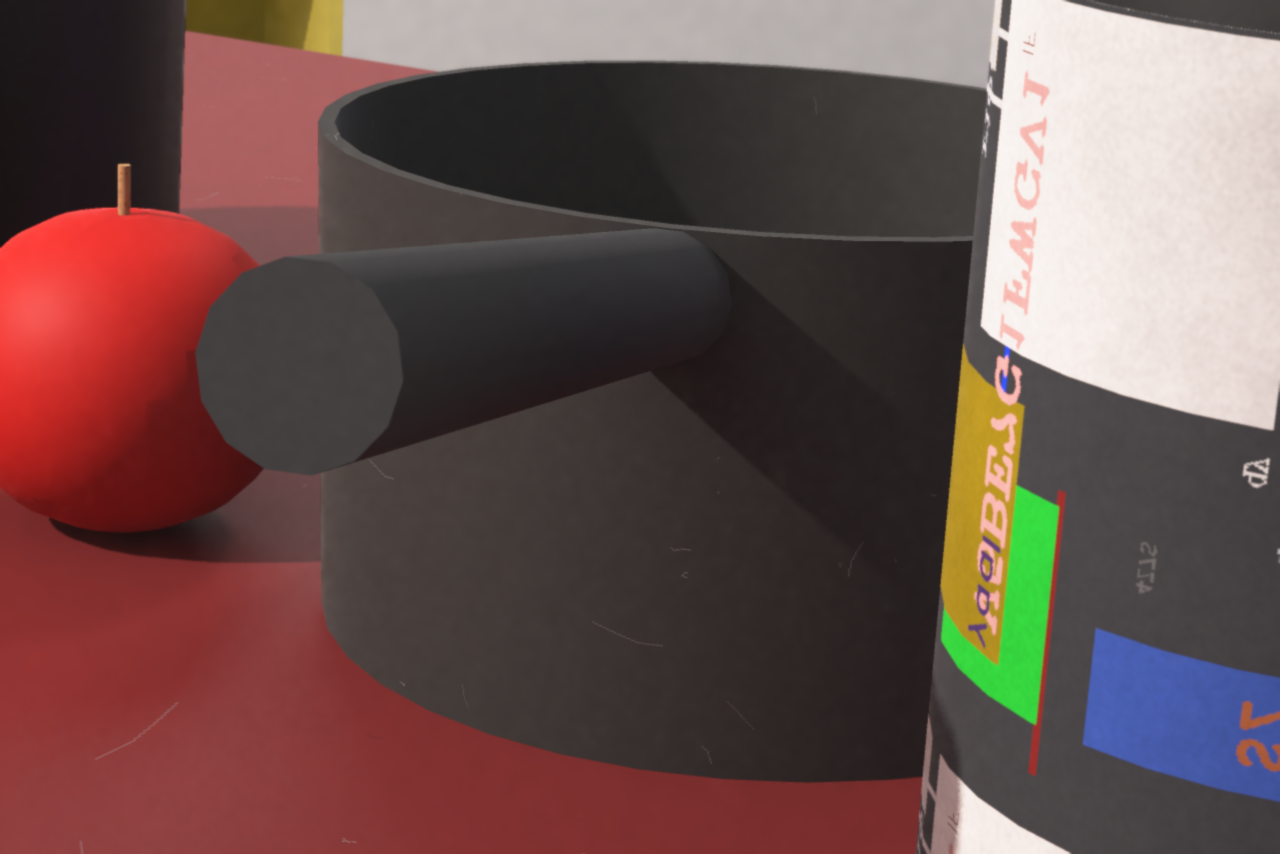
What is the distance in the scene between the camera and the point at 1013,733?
0.283 metres

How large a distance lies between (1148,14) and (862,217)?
335 millimetres

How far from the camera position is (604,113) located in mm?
580

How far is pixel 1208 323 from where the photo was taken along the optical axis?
0.256 meters

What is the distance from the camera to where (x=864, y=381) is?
434mm

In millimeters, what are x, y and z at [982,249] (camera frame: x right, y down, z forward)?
(37, -19, 286)

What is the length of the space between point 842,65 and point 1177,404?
10.928ft

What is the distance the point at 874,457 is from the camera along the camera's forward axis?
0.438m

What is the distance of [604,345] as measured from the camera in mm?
348

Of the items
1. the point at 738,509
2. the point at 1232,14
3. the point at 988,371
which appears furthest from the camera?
the point at 738,509

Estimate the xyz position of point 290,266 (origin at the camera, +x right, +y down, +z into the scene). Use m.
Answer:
(-0.035, -0.016, 0.266)

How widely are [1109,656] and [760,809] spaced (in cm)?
18.1

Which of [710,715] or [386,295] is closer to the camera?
[386,295]

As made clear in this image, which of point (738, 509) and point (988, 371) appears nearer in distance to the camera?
point (988, 371)

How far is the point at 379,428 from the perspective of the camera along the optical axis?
26.6cm

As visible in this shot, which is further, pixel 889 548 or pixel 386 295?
pixel 889 548

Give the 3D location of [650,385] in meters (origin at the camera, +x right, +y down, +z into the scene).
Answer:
(0.002, -0.007, 0.436)

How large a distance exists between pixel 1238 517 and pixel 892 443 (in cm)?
18.1

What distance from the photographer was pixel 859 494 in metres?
0.440

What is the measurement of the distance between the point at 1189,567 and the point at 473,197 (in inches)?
8.01

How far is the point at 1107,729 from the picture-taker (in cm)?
27.2

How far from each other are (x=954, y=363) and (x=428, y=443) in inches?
3.62

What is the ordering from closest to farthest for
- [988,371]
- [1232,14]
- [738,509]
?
[1232,14], [988,371], [738,509]
